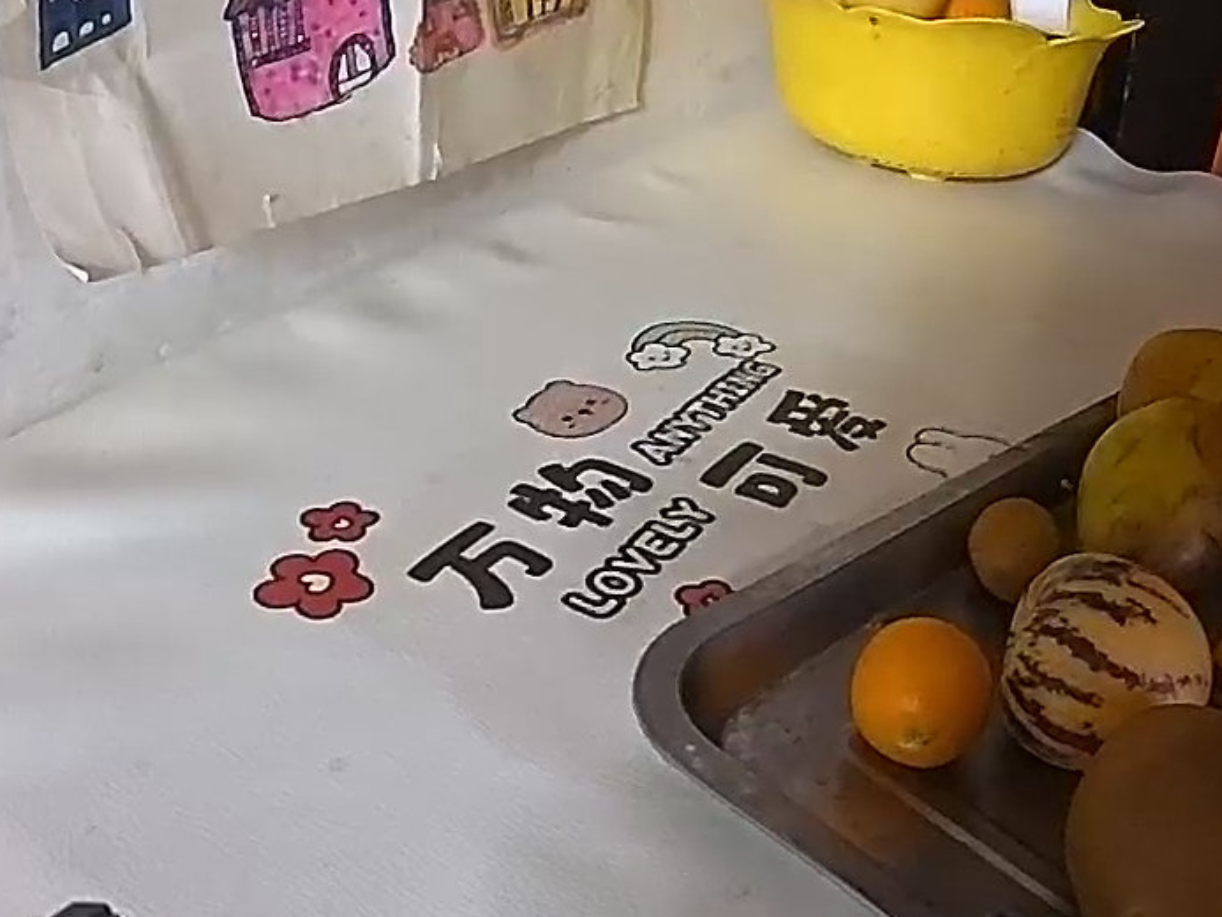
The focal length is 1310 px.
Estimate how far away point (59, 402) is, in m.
0.42
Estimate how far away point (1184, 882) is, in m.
0.22
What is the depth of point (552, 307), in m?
0.50
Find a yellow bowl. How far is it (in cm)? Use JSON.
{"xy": [976, 97], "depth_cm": 59.3}
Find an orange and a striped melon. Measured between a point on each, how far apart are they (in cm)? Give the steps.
Orange: at (926, 679), depth ~ 28.5 cm
Striped melon: at (1102, 639), depth ~ 27.0 cm
Gap in the image plane ~ 3.8 cm
Depth gap = 28.5 - 27.0 = 1.5 cm
Distance = sqrt(gap in the image plane**2 + depth gap**2) = sqrt(3.8**2 + 1.5**2) = 4.1 cm
